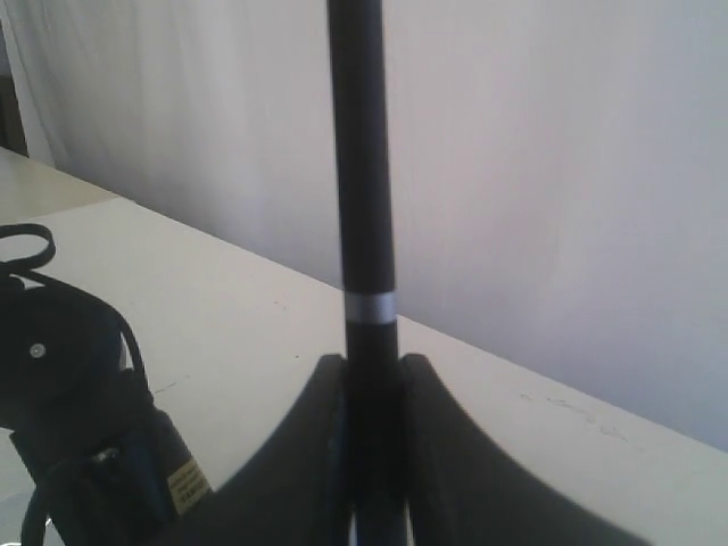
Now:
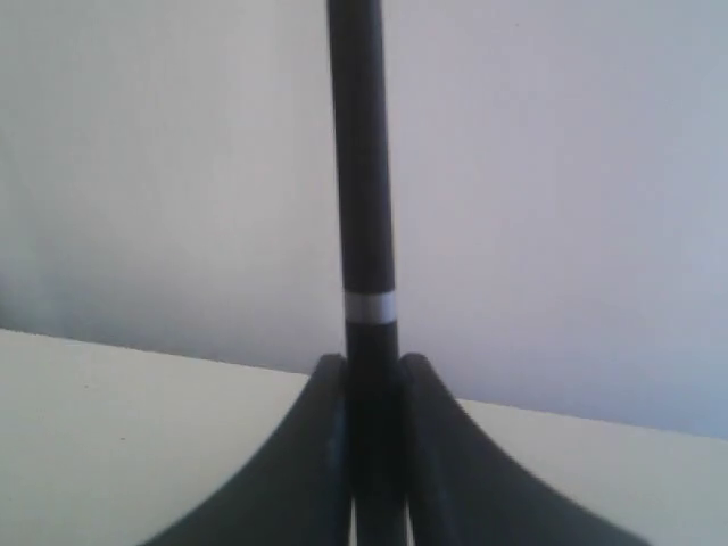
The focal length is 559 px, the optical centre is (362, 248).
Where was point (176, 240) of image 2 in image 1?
hidden
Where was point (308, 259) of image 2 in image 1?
[519, 230]
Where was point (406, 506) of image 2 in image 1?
on the gripper
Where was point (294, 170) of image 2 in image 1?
[532, 121]
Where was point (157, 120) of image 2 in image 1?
[399, 50]
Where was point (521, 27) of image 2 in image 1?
out of view
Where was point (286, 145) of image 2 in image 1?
[531, 90]
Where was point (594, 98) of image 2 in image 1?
out of view
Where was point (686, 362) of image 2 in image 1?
out of view
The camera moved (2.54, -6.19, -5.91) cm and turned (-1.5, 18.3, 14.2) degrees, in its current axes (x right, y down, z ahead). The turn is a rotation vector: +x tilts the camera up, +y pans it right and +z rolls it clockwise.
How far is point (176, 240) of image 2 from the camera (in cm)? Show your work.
In image 1: hidden, so can't triangulate
Depth by eye ≈ 69.1 cm
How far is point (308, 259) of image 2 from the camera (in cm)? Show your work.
In image 1: (519, 230)
Lens distortion: small
Corrected for the turn = (519, 230) rotated by (1.5, -18.3, -14.2) degrees = (328, 201)
Parallax in y = 201 - 259 = -58 px
Pixels from centre = 201 - 248 = -47 px
Depth = (focal length * move down - pixels from centre * move ahead) / parallax = (559 * (-6.19) - (-47) * (-5.91)) / (-58) = (-3460.21 - 277.77) / (-58) = -3737.98 / (-58) = 64.4 cm
